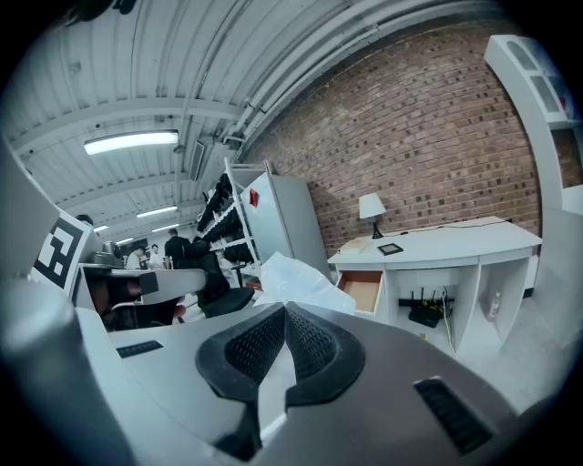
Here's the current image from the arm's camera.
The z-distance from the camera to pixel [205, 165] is 2.20 meters.
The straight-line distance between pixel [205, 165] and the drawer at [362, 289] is 3.00 meters.
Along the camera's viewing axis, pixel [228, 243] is 2.03 meters out.
